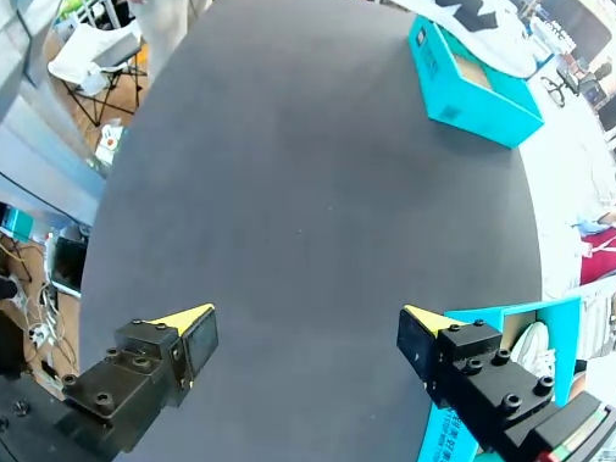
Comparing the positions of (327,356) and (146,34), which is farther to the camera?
(146,34)

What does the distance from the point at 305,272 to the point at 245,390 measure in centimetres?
20.9

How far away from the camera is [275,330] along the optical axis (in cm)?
35.6

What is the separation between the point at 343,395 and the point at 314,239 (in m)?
0.255

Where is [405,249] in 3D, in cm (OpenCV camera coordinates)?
(16.3, 3.2, 40.8)

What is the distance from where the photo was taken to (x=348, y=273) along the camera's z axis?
38.8 centimetres

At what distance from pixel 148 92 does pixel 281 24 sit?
0.399m

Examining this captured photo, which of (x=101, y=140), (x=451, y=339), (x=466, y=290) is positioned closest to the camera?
(x=451, y=339)

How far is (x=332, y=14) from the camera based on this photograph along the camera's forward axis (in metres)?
0.580

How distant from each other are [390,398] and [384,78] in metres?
0.659

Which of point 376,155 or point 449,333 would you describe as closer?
point 449,333

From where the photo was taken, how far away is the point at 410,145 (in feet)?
1.523

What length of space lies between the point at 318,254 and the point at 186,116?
369 mm

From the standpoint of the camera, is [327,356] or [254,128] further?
[254,128]

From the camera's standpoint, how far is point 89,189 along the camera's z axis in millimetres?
580

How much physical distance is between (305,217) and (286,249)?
5.9cm

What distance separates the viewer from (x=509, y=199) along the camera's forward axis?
1.527 feet

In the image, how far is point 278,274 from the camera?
1.238 ft

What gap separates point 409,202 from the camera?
16.94 inches

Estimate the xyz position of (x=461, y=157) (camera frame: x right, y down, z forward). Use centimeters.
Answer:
(33.8, -15.6, 47.5)

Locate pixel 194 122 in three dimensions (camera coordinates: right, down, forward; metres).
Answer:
(-0.220, -0.207, 0.429)

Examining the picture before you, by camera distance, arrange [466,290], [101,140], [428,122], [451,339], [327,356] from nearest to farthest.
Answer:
[451,339], [327,356], [466,290], [428,122], [101,140]

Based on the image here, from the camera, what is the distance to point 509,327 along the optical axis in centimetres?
38.2
